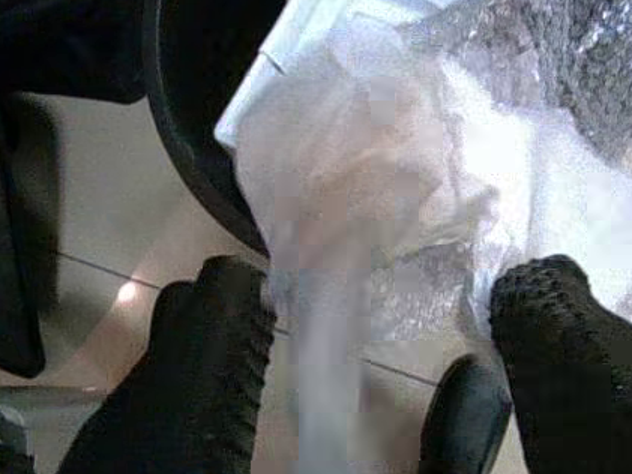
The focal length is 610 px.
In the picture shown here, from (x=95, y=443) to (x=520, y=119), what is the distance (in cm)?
8.9

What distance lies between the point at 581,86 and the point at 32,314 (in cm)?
49.8

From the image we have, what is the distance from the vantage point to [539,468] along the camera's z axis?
7.7 centimetres

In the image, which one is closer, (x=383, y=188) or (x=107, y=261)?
(x=383, y=188)

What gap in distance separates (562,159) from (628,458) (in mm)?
71

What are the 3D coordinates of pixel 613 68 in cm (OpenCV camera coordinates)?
(12.2, -6.9, 24.2)

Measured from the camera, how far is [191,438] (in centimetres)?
6.3

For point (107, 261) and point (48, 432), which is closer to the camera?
point (48, 432)

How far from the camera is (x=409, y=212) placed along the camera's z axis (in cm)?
9.7

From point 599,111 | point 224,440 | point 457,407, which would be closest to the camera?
point 224,440

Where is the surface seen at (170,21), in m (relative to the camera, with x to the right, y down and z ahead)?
(-0.074, -0.110, 0.313)

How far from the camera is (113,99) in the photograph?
58.4cm

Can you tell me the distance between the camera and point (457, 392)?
0.534m

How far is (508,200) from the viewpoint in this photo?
10.0 cm

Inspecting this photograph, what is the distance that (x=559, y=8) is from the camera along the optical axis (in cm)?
24.7

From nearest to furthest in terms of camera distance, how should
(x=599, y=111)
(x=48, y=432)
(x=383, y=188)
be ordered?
(x=383, y=188) → (x=599, y=111) → (x=48, y=432)

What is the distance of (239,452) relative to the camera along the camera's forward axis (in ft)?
0.231

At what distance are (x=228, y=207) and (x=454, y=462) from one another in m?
0.354

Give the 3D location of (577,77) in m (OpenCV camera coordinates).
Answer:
(0.109, -0.067, 0.247)

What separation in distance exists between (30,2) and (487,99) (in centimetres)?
38.0

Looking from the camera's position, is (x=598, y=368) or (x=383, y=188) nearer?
(x=598, y=368)

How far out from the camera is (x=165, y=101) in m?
0.305

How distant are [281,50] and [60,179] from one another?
38.5cm
